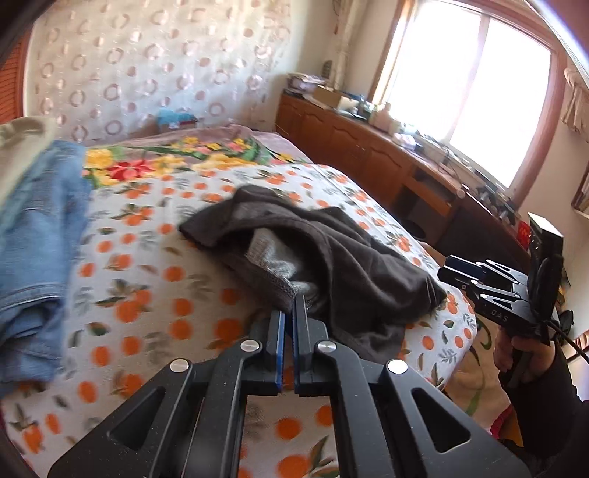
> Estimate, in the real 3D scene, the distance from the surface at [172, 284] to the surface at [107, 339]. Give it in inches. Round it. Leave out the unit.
4
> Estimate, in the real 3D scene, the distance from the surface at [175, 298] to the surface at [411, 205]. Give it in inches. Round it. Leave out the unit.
61
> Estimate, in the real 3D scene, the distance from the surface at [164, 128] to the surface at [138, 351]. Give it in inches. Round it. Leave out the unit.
71
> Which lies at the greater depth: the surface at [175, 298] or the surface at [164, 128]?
surface at [164, 128]
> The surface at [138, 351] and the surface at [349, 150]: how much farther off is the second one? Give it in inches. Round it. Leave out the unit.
52
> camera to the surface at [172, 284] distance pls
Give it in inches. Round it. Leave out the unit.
8
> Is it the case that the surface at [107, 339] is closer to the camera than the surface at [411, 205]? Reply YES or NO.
YES.
